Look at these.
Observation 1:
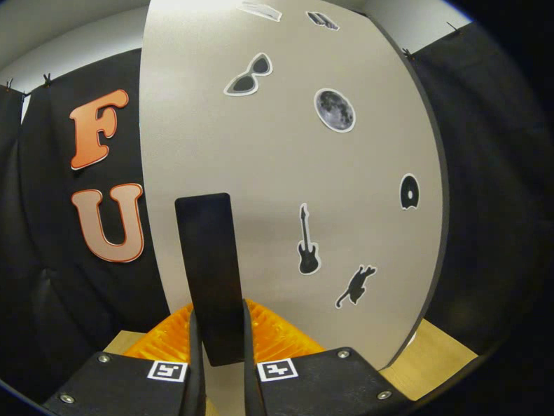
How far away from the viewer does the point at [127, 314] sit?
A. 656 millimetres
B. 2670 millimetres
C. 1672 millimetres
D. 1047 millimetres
A
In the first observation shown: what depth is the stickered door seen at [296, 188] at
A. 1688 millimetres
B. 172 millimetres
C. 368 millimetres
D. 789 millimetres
B
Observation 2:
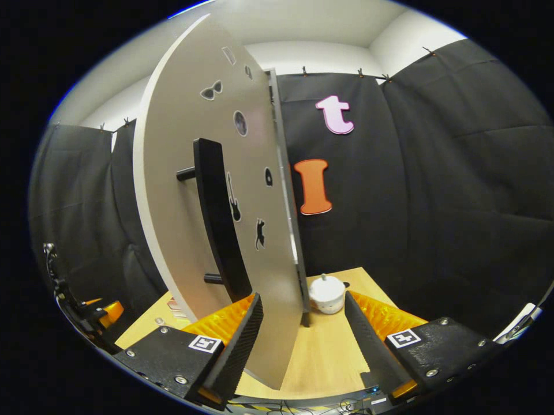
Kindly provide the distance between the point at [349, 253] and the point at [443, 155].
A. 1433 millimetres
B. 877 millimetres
B
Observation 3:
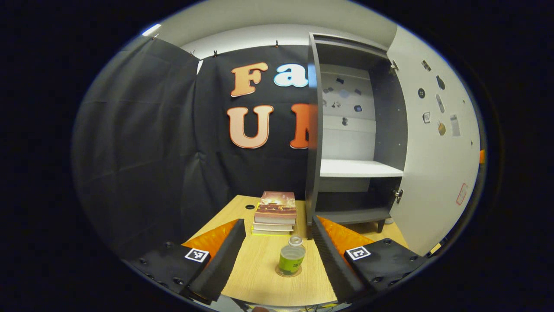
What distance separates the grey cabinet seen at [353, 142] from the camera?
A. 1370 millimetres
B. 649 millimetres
B
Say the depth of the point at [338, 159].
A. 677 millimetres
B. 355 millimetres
A
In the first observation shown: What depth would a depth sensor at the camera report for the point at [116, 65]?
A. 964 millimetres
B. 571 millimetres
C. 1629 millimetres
B
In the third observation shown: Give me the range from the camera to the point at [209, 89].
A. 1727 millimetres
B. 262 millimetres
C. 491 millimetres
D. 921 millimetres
D
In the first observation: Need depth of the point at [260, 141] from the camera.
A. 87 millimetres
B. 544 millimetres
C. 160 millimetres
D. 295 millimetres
C
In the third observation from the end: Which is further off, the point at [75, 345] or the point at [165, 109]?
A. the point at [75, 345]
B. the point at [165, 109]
A
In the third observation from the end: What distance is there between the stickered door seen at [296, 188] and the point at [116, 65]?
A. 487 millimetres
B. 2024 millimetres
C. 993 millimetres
C
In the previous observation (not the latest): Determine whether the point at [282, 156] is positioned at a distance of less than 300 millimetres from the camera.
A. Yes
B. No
B
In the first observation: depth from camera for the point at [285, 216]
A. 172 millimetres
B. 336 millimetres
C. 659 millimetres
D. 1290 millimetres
A
